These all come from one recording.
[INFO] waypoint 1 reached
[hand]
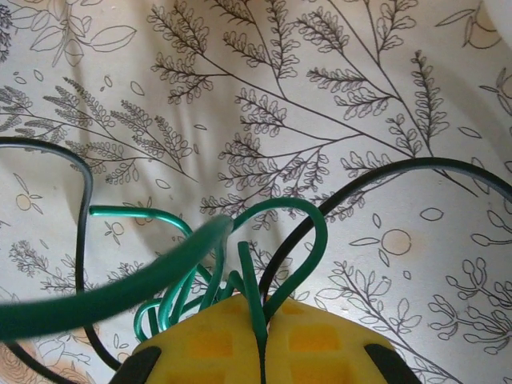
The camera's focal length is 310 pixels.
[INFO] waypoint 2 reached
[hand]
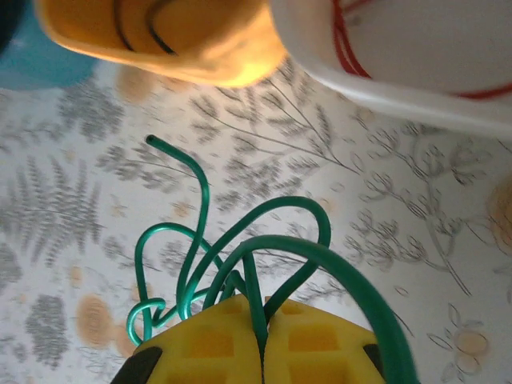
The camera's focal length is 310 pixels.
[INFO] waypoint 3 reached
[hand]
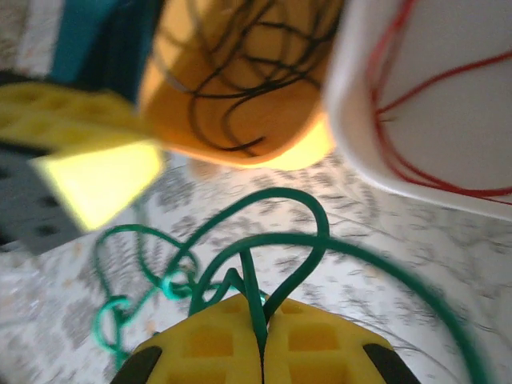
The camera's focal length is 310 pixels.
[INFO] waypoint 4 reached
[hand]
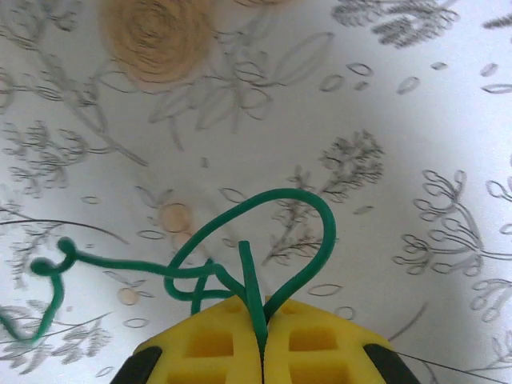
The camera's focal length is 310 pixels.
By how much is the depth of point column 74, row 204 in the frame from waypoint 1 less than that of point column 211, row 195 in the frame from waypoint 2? 6.9 centimetres
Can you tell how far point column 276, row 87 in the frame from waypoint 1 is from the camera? 10.3 centimetres
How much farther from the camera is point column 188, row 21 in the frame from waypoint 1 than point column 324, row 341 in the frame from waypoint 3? 3.5 centimetres
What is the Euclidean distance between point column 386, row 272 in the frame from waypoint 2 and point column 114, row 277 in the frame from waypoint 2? 19.4 centimetres
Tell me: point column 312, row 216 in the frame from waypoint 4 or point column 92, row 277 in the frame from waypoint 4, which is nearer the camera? Point column 312, row 216 in the frame from waypoint 4
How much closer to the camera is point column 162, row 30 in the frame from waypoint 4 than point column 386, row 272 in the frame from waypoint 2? 6.0 centimetres
